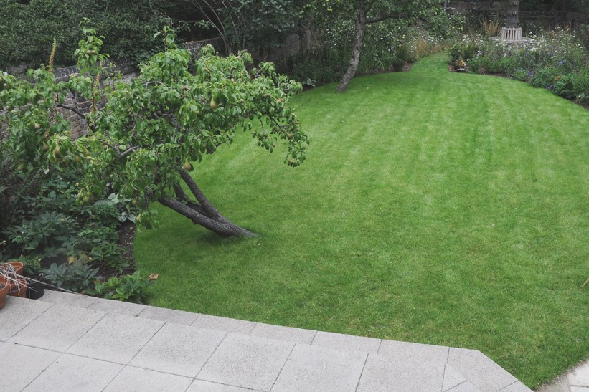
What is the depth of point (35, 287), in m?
3.838
